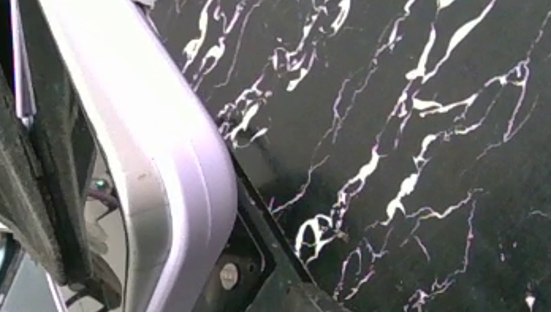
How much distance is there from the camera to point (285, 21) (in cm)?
53.0

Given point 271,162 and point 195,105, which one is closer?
point 195,105

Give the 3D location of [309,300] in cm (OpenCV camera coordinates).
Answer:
(0.6, 2.7, 12.9)

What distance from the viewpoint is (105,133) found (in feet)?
0.328

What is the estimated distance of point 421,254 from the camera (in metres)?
0.386

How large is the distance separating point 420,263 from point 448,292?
24mm

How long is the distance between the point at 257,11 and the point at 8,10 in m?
0.383

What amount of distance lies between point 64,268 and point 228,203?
8.7cm

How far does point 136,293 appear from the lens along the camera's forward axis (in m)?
0.115

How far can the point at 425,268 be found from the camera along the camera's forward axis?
38.2 cm

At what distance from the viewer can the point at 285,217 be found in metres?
0.480

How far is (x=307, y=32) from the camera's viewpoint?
19.96 inches

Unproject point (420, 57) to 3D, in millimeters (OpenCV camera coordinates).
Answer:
(81, -56, 420)

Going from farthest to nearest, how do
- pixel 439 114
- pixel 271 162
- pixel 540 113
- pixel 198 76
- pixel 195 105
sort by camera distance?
pixel 198 76
pixel 271 162
pixel 439 114
pixel 540 113
pixel 195 105

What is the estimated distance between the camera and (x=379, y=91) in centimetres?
44.0

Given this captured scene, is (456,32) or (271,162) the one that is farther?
(271,162)

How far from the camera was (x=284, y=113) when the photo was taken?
0.508 m

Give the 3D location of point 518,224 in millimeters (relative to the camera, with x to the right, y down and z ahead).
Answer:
(114, 33, 348)

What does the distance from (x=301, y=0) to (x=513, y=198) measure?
9.32 inches

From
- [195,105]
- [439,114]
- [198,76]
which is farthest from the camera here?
[198,76]

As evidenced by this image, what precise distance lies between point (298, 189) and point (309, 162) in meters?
0.020

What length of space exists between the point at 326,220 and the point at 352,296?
5.4 cm
